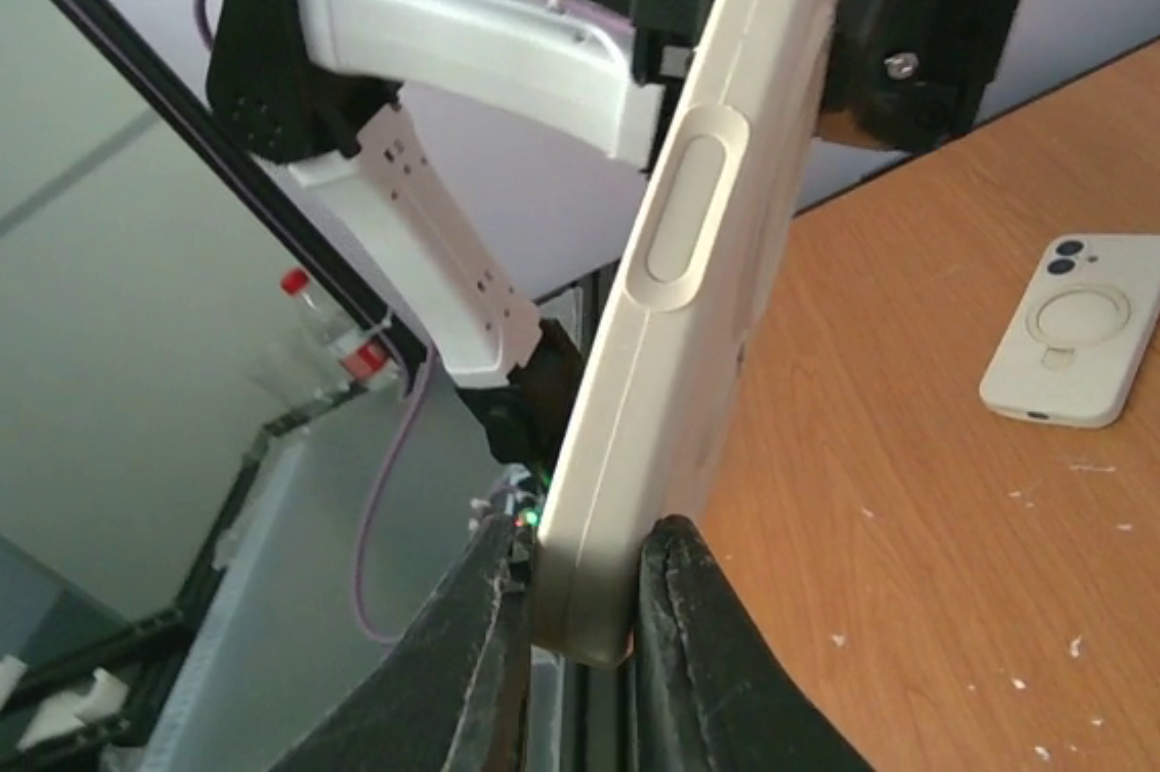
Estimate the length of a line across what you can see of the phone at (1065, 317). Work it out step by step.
Physical size ≈ 7.7 cm
Edge pixels: (1021, 301), (1143, 348)
Apparent size = √((1143 - 1021)² + (348 - 301)²) = 131 px
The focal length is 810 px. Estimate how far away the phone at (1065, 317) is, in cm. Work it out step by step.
Depth = focal length · physical size / apparent size = 810 · 7.7 / 131 = 47.6 cm
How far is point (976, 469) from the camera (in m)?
0.466
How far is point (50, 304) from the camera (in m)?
1.097
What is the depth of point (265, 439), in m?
1.063
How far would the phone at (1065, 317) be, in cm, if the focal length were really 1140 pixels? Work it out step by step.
Depth = focal length · physical size / apparent size = 1140 · 7.7 / 131 = 67.0 cm
